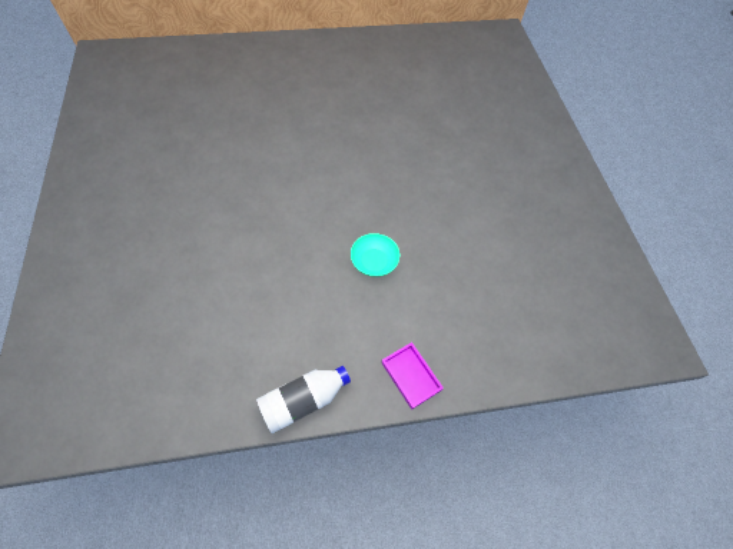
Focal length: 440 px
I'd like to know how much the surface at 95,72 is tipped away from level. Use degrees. 0
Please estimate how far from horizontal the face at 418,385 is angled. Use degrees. 0
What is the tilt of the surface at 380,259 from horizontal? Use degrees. 3
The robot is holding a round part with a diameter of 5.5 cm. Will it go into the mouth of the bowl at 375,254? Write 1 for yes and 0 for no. 1
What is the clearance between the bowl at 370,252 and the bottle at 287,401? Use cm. 17.9
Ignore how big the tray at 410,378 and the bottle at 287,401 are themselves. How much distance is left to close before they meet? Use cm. 6.5
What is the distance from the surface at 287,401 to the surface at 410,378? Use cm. 20.8
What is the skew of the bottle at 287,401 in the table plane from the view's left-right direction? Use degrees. 29
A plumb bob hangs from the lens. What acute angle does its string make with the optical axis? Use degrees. 29
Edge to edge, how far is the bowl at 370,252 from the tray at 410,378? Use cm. 13.6
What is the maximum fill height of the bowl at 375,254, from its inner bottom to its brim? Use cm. 2.1
